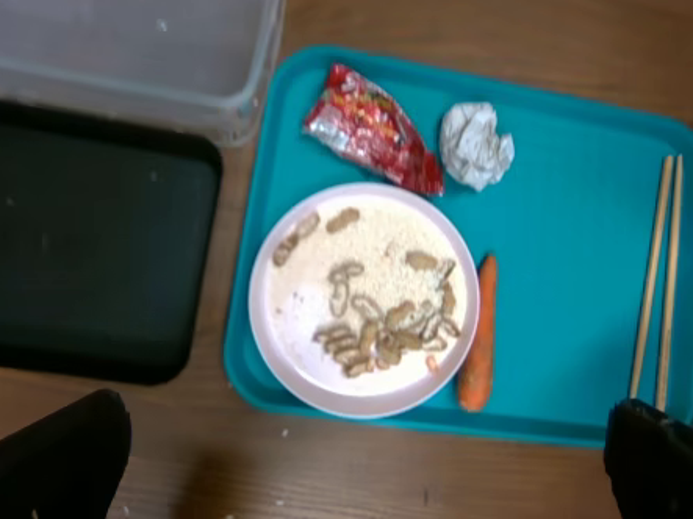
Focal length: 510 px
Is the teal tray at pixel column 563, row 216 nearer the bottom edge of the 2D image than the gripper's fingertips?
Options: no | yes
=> no
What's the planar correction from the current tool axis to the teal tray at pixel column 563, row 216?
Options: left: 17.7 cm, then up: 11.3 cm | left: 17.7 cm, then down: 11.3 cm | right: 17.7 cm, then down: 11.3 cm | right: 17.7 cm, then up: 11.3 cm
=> right: 17.7 cm, then down: 11.3 cm
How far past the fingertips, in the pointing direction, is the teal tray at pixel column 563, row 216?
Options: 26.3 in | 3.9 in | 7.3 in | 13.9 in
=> 13.9 in
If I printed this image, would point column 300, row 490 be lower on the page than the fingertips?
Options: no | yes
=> yes
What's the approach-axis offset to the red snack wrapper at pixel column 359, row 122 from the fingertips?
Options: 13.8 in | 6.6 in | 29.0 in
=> 13.8 in
